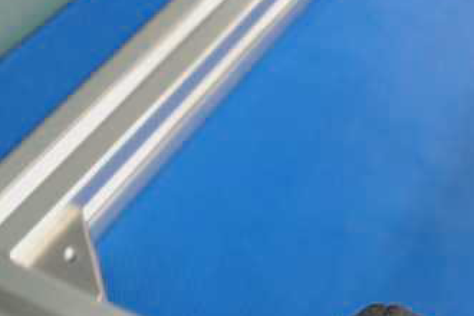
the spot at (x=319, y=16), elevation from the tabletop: 0 inches
